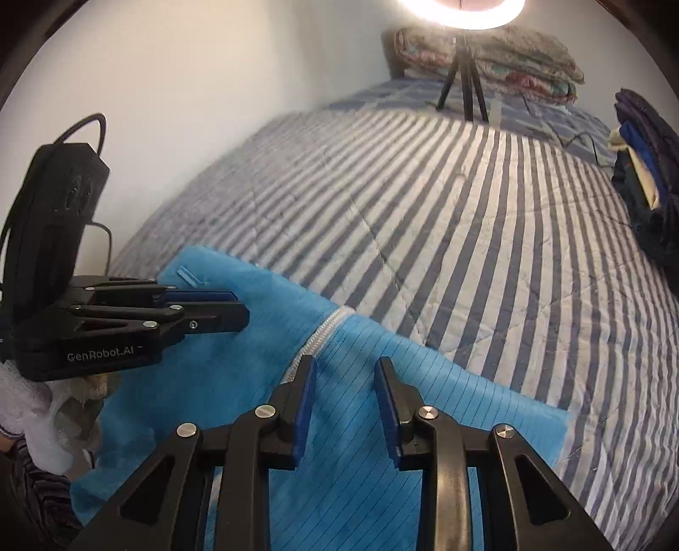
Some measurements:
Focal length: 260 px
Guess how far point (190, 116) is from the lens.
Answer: 35.1 cm, roughly.
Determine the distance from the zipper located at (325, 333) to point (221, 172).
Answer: About 39.2 cm apart.
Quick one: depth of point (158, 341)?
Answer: Roughly 9.5 cm.
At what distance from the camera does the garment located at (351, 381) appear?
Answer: Approximately 13.5 cm.
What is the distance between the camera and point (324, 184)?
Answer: It's roughly 29.8 cm from the lens.
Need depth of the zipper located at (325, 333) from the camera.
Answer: Looks like 15.5 cm.
